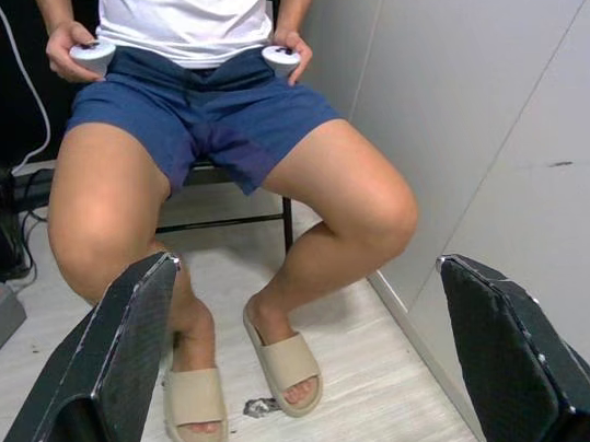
- point (x=292, y=335) vs point (x=259, y=174) closest: point (x=259, y=174)
- point (x=326, y=395) depth from viewpoint: 91.8 cm
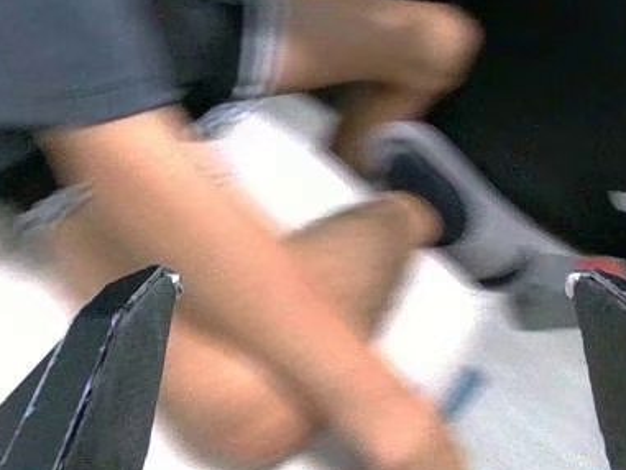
- point (x=239, y=74) vs point (x=242, y=211) closest: point (x=242, y=211)
- point (x=597, y=372) depth from viewpoint: 10.1 cm
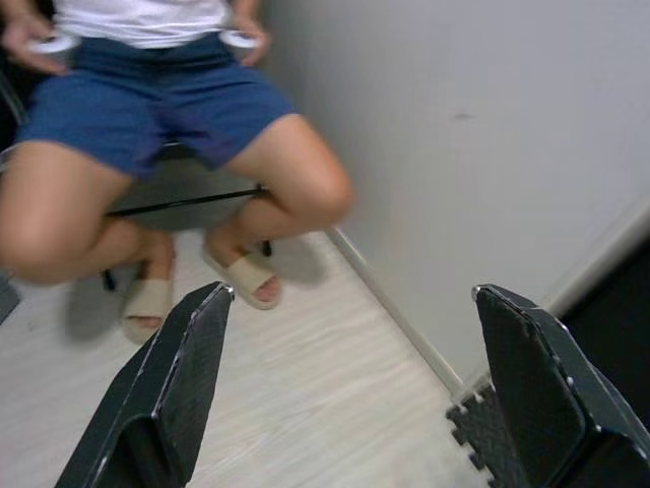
- point (x=102, y=98) vs point (x=273, y=438) closest: point (x=102, y=98)
- point (x=550, y=324) depth from viewpoint: 8.5 cm
